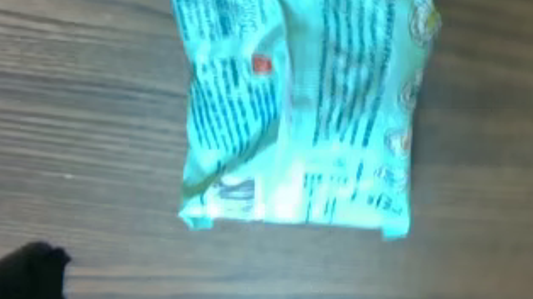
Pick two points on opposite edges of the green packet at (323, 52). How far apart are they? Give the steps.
Real size ≈ 5.9 cm
Edges: (184, 46), (427, 57)
Apparent size = √((427 - 184)² + (57 - 46)²) = 243 px
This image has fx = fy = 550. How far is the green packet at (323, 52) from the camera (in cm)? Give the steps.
Depth = focal length · real size / apparent size = 550 · 5.9 / 243 = 13.4 cm
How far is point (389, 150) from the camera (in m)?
0.15
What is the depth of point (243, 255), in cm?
22.3
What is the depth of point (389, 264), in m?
0.22
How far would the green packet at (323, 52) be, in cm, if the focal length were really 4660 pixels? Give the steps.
Depth = focal length · real size / apparent size = 4660 · 5.9 / 243 = 113.1 cm
